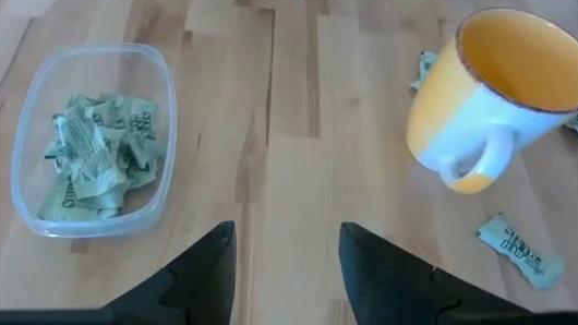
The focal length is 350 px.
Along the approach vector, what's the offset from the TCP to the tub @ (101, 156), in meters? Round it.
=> 0.12 meters
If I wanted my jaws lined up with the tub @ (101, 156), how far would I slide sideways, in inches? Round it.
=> left by 4 inches
